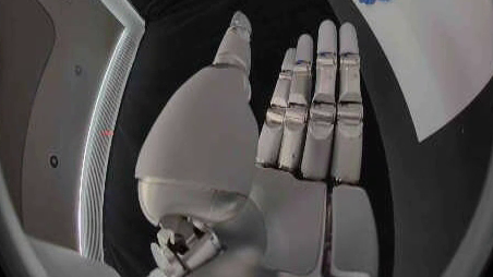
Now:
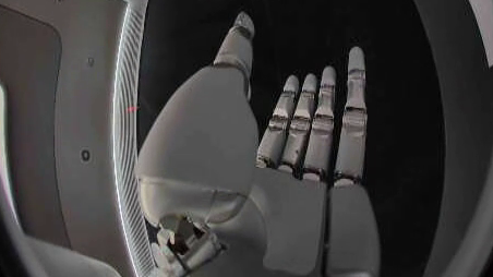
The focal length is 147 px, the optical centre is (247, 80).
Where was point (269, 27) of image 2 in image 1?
[254, 92]
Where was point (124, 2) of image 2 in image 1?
[122, 26]
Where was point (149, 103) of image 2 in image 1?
[126, 131]
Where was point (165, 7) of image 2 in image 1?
[159, 45]
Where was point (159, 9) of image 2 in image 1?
[153, 45]
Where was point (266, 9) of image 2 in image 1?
[253, 75]
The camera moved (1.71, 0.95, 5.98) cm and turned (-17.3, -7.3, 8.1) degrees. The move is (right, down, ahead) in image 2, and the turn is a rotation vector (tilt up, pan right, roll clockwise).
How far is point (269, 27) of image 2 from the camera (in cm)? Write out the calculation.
Match in image 1: (254, 92)
Lens distortion: too large to triangulate
Estimated depth ~ 62.6 cm
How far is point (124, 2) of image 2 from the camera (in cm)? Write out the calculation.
Match in image 1: (122, 26)
Lens distortion: too large to triangulate
Estimated depth ~ 126.8 cm
